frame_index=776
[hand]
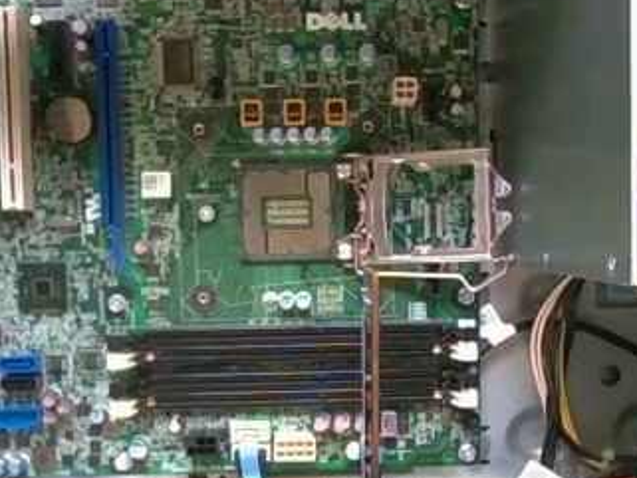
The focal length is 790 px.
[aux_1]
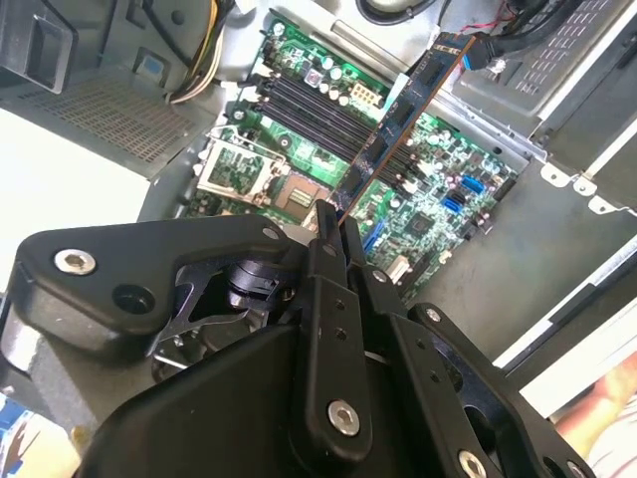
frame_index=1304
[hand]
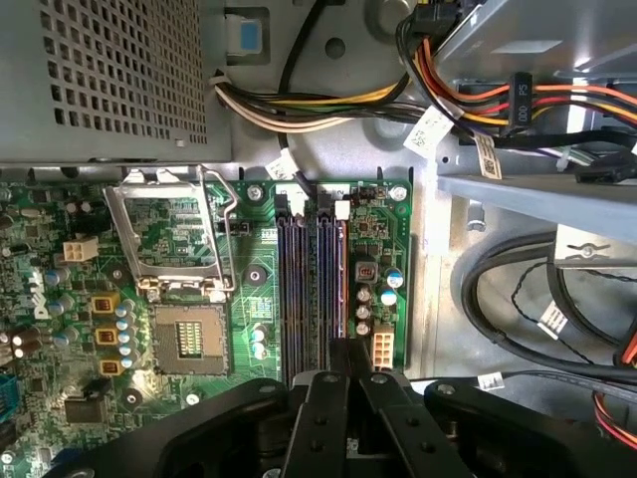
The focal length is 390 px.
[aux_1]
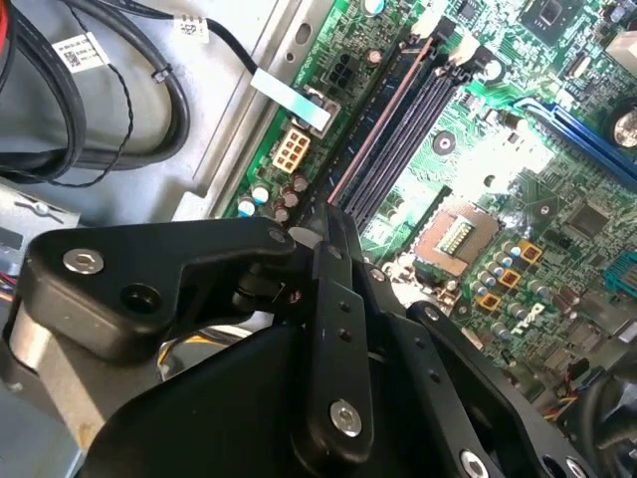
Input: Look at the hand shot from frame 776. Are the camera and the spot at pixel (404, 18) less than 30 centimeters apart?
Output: no
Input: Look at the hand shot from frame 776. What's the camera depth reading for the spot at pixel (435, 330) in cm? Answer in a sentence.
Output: Measured from the camera, the spot at pixel (435, 330) is 34.7 centimeters away.
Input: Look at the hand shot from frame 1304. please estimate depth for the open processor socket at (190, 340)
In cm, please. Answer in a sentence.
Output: The camera depth at the open processor socket at (190, 340) is 21.6 centimeters.
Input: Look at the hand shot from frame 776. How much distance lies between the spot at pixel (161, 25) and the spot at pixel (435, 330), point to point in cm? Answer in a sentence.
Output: Measured in 3D, the distance from the spot at pixel (161, 25) to the spot at pixel (435, 330) is 18.1 centimeters.
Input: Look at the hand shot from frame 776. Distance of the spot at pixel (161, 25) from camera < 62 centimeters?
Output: yes
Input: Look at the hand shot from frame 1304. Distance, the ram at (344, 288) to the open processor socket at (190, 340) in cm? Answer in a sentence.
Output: The estimated distance from the open processor socket at (190, 340) to the ram at (344, 288) is 9.1 centimeters.
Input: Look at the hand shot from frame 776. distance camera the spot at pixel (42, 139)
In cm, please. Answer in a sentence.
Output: The z-distance from the camera to the spot at pixel (42, 139) is 34.7 centimeters.
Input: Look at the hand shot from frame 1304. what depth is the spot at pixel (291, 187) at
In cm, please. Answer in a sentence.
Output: From the lens, the spot at pixel (291, 187) is about 19.6 centimeters away.
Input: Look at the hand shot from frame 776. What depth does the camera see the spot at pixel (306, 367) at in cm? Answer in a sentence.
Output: The depth of the spot at pixel (306, 367) is 34.6 centimeters.
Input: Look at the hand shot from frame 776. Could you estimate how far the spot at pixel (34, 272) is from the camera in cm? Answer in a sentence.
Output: The spot at pixel (34, 272) appears at a camera distance of 34.9 centimeters.
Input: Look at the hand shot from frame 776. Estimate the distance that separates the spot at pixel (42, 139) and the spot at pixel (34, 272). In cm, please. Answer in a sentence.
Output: Between the spot at pixel (42, 139) and the spot at pixel (34, 272), the distance is 5.9 centimeters.
